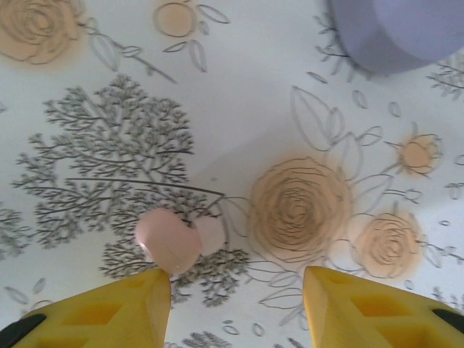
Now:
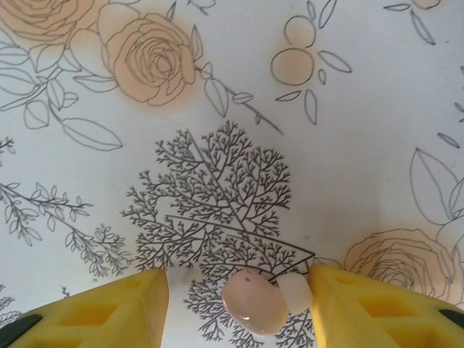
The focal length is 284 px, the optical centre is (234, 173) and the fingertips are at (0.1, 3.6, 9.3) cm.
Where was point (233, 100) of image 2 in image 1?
[122, 54]
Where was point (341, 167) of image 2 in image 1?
[234, 109]
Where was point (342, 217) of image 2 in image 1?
[243, 156]
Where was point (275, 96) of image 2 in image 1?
[163, 47]
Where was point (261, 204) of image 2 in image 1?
[165, 152]
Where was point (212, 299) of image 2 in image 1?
[131, 260]
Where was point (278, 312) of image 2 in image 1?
[196, 251]
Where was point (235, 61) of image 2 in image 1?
[118, 16]
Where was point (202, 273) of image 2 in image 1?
[115, 234]
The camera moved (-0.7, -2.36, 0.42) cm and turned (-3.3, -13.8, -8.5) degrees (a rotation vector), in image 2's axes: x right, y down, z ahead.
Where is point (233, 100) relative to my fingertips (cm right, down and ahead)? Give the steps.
In image 1: (122, 54)
Lens distortion: small
With the camera's turn undone = (122, 54) rotated by (3.3, 13.8, 8.5) degrees = (212, 32)
Parallax in y = 32 - 100 = -68 px
Pixels from centre = 32 - 173 = -141 px
Depth = (focal length * move down - pixels from centre * move ahead) / parallax = (284 * (-2.36) - (-141) * 0.42) / (-68) = (-670.24 - (-59.22)) / (-68) = -611.02 / (-68) = 9.0 cm
Right of the camera = (x - centre x) * depth / focal length = (233 - 234) * 9.0 / 284 = 0.0 cm
Down from the camera = (y - centre y) * depth / focal length = (100 - 173) * 9.0 / 284 = -2.3 cm
From the fingertips = (right, down, depth) - fingertips = (0.0, -2.3, 9.0) - (0.1, 3.6, 9.3) = (-0.1, -5.9, -0.3) cm
Is that point where the fingertips would close? no
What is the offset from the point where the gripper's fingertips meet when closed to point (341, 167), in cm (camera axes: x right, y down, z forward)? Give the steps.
In image 1: (234, 109)
Lens distortion: small
With the camera's turn undone = (234, 109) rotated by (3.3, 13.8, 8.5) degrees = (315, 95)
Parallax in y = 95 - 167 = -72 px
Pixels from centre = 95 - 173 = -78 px
Depth = (focal length * move down - pixels from centre * move ahead) / parallax = (284 * (-2.36) - (-78) * 0.42) / (-72) = (-670.24 - (-32.76)) / (-72) = -637.48 / (-72) = 8.9 cm
Right of the camera = (x - centre x) * depth / focal length = (341 - 234) * 8.9 / 284 = 3.4 cm
Down from the camera = (y - centre y) * depth / focal length = (167 - 173) * 8.9 / 284 = -0.2 cm
From the fingertips = (right, down, depth) - fingertips = (3.4, -0.2, 8.9) - (0.1, 3.6, 9.3) = (3.3, -3.8, -0.4) cm
Is that point where the fingertips would close? no
